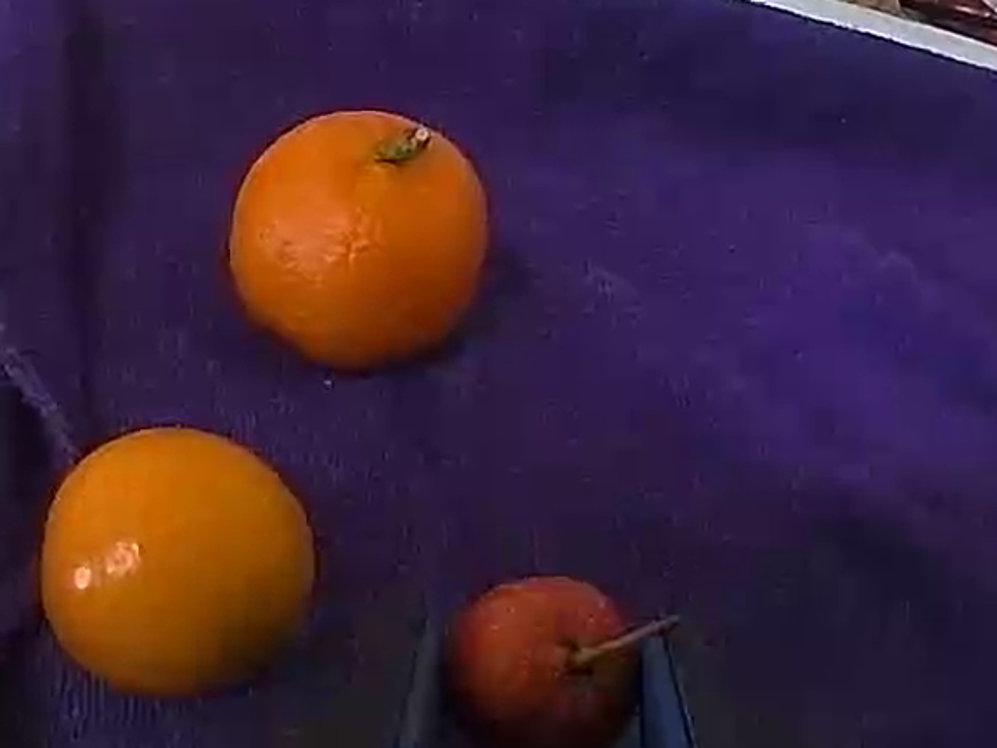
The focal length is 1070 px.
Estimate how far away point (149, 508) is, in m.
0.117
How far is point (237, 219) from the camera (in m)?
0.162
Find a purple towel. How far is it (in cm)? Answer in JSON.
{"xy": [772, 376], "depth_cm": 20.1}
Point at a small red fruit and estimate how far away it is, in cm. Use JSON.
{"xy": [540, 657], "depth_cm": 11.0}
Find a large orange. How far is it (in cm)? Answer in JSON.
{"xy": [359, 227], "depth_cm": 15.5}
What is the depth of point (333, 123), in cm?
16.3
